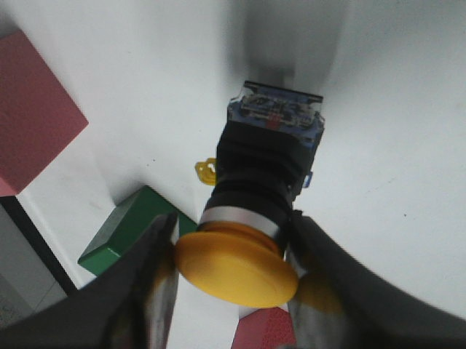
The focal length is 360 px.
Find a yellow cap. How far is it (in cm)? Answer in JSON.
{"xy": [235, 265], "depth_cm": 9.6}
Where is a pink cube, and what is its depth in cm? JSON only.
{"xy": [41, 119], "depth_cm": 18.7}
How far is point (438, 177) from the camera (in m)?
0.16
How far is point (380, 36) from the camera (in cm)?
12.9
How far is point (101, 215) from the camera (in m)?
0.28
